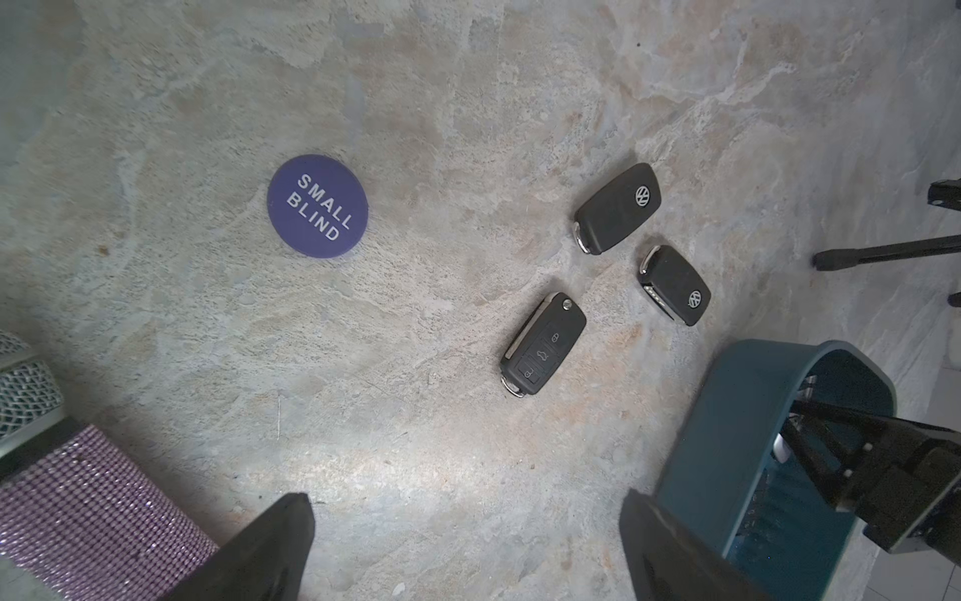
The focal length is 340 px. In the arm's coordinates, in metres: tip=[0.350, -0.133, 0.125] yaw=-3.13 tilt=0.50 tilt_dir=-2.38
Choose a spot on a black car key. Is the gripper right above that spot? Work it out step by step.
Black car key: at (542, 345)
Going straight down, the gripper lands at: (399, 379)
Gap right in the image ≈ 0.086 m
Gap up in the image ≈ 0.015 m
Image right, in the arm's axes = (cos(yaw), sin(yaw)) = (cos(-3.13), sin(-3.13)) = (-1.000, -0.012)
Image up, in the arm's axes = (-sin(yaw), cos(yaw)) = (0.012, -1.000)
Move = gap right × image right + gap up × image up = 0.086 × (-1.000, -0.012) + 0.015 × (0.012, -1.000) = (-0.086, -0.016) m
Goal = tip + move = (0.350, -0.133) + (-0.086, -0.016) = (0.264, -0.149) m
Length of the move = √((-0.086)² + (-0.016)²) = 0.087 m
Lined up (within 0.02 m)? 0.087 ≥ 0.02, so no
